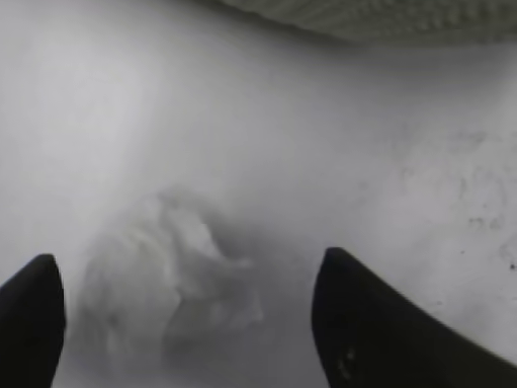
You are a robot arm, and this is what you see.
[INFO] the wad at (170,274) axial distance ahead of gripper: 4 centimetres
